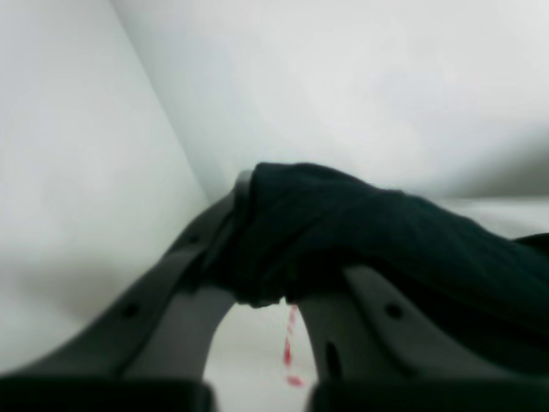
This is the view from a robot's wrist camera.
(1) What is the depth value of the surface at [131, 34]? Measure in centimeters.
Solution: 52.6 centimeters.
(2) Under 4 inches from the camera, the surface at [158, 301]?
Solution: Yes.
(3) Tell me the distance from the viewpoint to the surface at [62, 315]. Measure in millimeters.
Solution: 439 millimeters.
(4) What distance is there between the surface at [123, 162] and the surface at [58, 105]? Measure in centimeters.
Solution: 13.0 centimeters.
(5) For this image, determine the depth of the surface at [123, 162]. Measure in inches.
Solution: 20.8 inches.
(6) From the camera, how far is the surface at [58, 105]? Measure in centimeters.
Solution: 42.3 centimeters.
